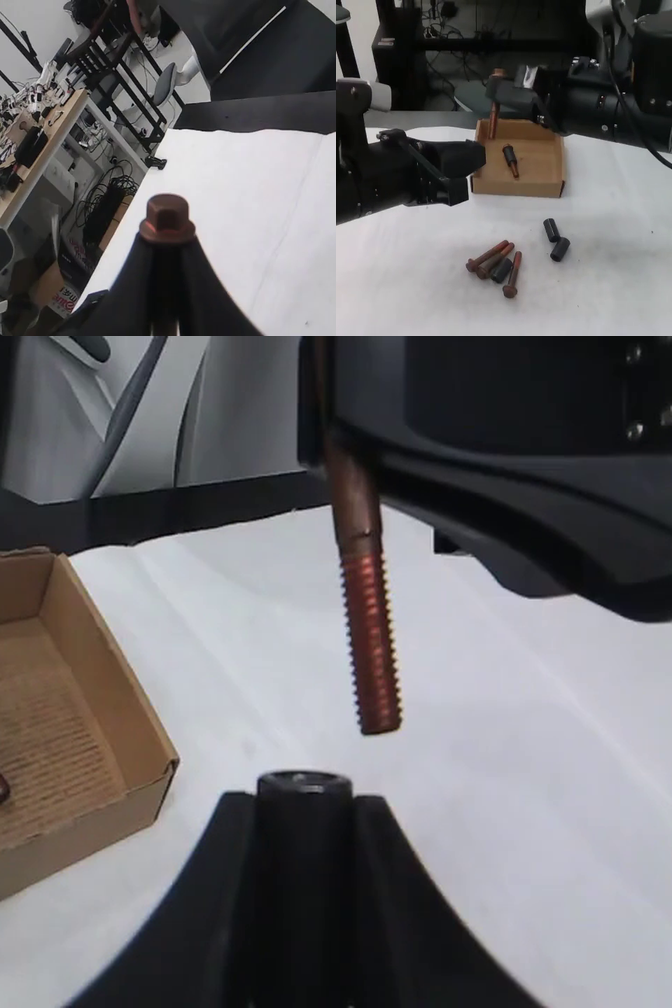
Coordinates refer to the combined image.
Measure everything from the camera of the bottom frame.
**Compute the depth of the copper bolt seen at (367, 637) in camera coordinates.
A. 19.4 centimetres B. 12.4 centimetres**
B

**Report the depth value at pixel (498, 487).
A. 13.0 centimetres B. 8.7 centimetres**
A

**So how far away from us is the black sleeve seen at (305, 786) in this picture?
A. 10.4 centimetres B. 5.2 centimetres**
A

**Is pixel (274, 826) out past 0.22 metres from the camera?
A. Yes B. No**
B

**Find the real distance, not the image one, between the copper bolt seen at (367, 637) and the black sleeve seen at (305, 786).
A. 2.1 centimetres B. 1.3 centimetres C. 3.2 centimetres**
C

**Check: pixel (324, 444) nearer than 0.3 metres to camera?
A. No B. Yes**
B

